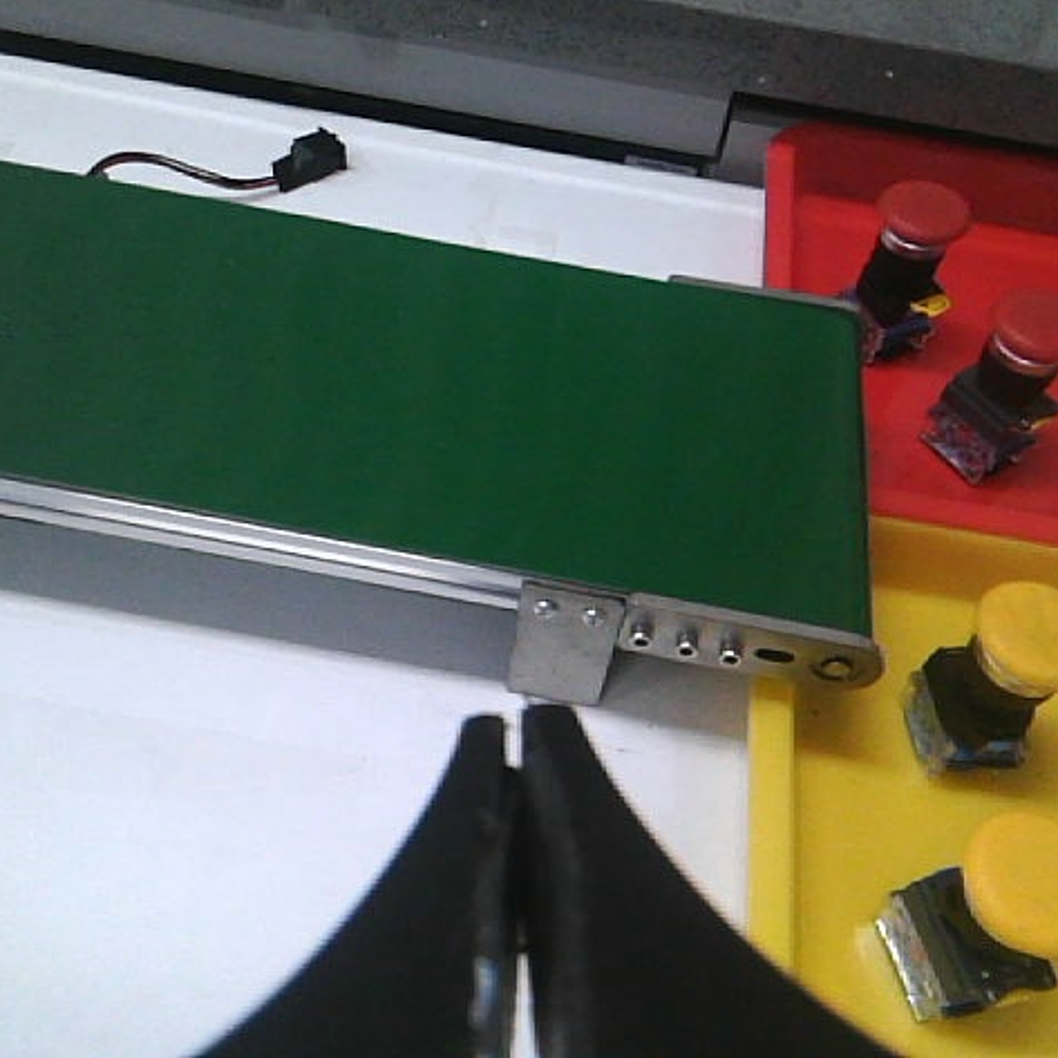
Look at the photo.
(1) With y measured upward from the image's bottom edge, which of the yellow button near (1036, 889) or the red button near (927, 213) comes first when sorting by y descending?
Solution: the red button
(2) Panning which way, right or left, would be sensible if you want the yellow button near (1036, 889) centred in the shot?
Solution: right
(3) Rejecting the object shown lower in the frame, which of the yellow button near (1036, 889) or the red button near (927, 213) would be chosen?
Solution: the red button
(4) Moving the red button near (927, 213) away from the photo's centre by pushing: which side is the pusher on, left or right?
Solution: left
